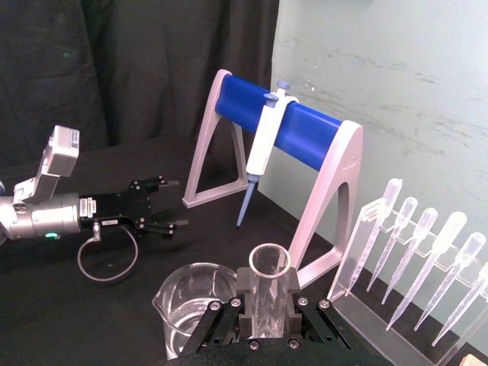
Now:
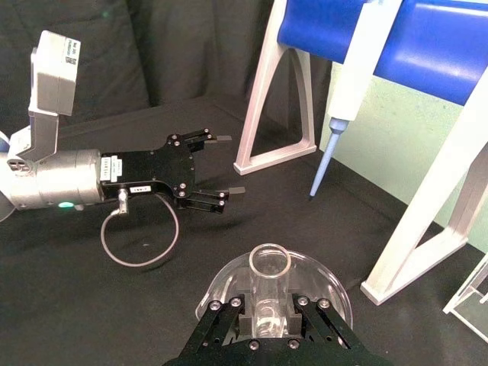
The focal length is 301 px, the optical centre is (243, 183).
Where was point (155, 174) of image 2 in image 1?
[122, 211]
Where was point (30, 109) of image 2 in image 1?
[41, 172]
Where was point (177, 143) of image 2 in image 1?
[138, 187]
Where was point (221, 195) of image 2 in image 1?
[170, 226]
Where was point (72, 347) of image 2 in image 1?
[53, 344]
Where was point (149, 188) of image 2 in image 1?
[116, 222]
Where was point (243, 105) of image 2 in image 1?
[192, 146]
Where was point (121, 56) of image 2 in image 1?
[87, 105]
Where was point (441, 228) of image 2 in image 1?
[331, 246]
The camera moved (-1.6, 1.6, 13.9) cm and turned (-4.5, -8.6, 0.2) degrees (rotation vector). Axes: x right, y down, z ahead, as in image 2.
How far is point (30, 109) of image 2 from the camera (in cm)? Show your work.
Match in image 1: (41, 172)
Lens distortion: small
Without the rotation = (41, 172) rotated by (4.5, 8.6, -0.2) degrees = (100, 151)
Disparity in x = 100 - 30 = 70 px
Pixels from centre = 100 - 243 = -143 px
Depth = (focal length * move right - pixels from centre * move ahead) / disparity = (301 * (-1.6) - (-143) * 13.9) / 70 = (-481.6 - (-1987.7)) / 70 = 1506.1 / 70 = 21.5 cm
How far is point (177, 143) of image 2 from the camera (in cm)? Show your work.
Match in image 1: (138, 187)
Lens distortion: small
Without the rotation = (138, 187) rotated by (4.5, 8.6, -0.2) degrees = (186, 164)
Disparity in y = 164 - 143 = 21 px
Pixels from centre = 164 - 183 = -19 px
Depth = (focal length * move down - pixels from centre * move ahead) / disparity = (301 * 1.6 - (-19) * 13.9) / 21 = (481.6 - (-264.1)) / 21 = 745.7 / 21 = 35.5 cm
